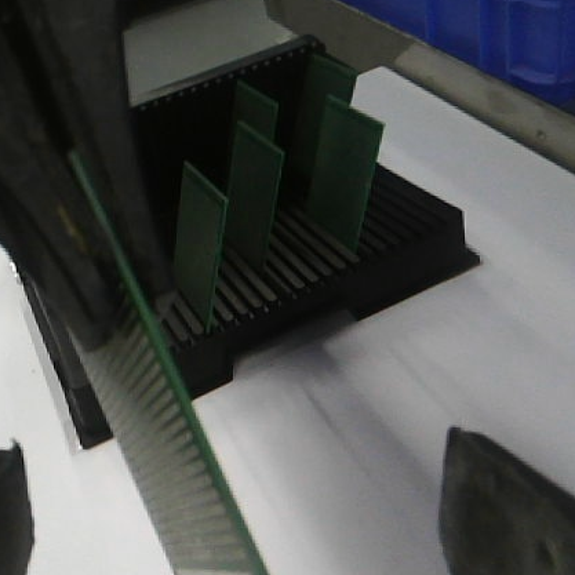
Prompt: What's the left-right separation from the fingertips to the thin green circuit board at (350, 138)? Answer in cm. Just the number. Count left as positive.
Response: -7.0

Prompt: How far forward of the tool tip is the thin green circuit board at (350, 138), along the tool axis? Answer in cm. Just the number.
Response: 30.7

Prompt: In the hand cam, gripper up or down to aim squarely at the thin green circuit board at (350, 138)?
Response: up

